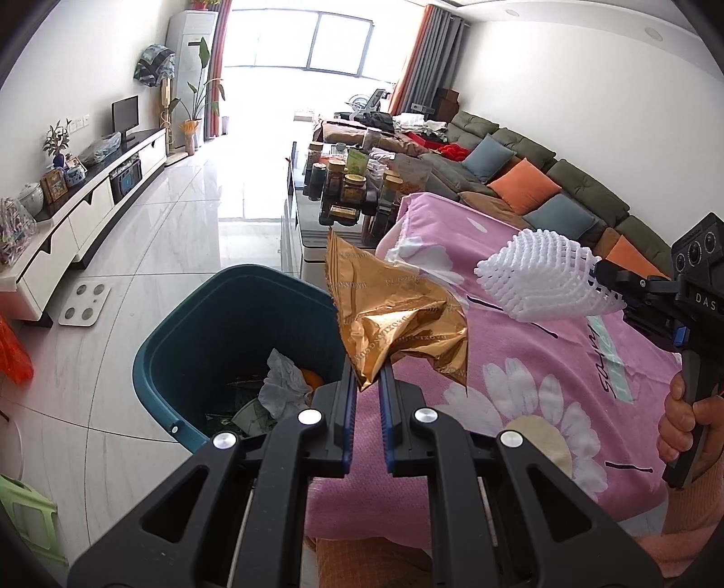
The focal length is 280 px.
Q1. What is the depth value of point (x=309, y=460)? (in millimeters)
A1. 61

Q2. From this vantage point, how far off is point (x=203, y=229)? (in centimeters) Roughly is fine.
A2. 125

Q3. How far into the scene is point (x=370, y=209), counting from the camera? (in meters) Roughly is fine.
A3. 0.96

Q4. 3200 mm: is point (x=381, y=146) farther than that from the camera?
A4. no

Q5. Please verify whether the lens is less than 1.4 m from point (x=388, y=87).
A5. no

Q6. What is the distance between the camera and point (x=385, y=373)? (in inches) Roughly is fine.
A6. 4

